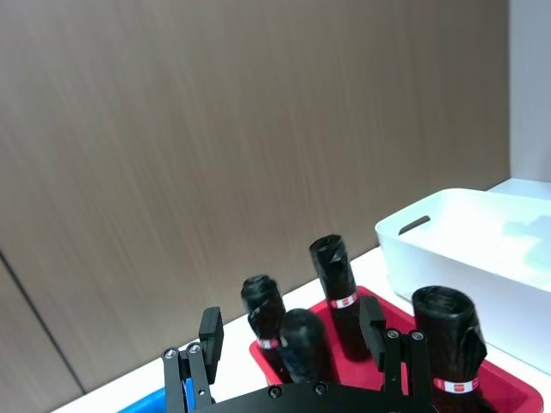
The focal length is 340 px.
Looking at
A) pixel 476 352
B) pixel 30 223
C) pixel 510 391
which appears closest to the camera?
pixel 476 352

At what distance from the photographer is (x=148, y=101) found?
1.502 ft

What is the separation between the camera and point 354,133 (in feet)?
2.000

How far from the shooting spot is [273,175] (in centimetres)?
55.9

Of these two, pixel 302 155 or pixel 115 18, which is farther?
pixel 302 155

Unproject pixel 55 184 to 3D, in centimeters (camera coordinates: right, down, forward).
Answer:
(-28.3, -2.3, 42.9)

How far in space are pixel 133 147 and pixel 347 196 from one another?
37.4cm

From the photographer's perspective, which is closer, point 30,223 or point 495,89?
point 30,223

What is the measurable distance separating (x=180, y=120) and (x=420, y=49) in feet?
1.520

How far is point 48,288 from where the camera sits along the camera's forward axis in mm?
446

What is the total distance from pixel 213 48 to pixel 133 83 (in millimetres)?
122

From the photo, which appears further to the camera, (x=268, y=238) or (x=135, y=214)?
(x=268, y=238)

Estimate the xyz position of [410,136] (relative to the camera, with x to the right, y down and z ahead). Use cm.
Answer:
(26.1, -13.0, 66.6)

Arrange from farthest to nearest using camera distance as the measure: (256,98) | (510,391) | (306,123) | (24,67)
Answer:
(306,123) → (256,98) → (24,67) → (510,391)

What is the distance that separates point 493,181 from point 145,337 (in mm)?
811

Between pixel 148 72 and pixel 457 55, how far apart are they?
585 millimetres

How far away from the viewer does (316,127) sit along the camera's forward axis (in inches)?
22.64

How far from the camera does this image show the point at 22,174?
411 mm

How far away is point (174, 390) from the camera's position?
0.476 ft

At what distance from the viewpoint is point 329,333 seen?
18.29 inches

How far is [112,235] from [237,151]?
215 millimetres

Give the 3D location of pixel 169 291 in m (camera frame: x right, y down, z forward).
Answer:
(-0.167, 0.137, 0.521)

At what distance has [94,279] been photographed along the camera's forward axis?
46.9 centimetres
